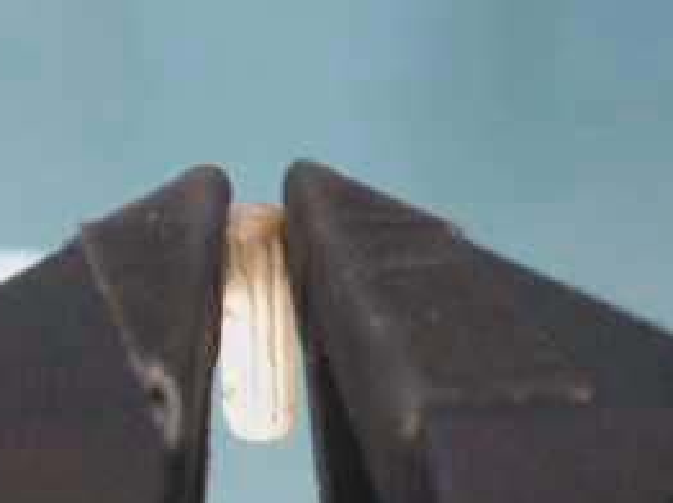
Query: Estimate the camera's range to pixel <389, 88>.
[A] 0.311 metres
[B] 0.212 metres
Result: [B] 0.212 metres
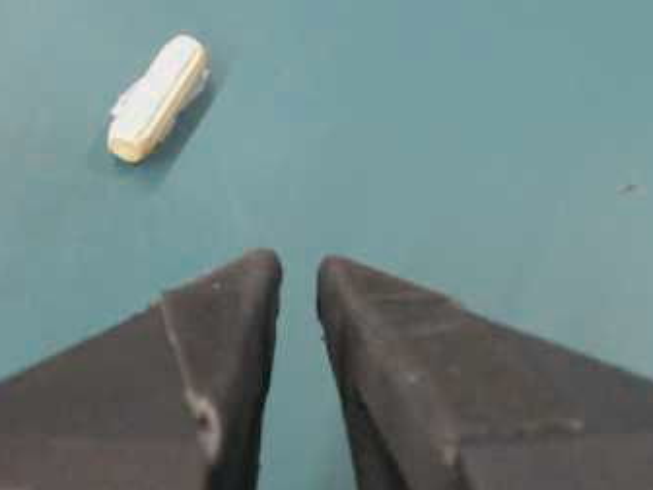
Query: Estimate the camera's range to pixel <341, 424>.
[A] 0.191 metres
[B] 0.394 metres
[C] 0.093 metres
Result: [A] 0.191 metres
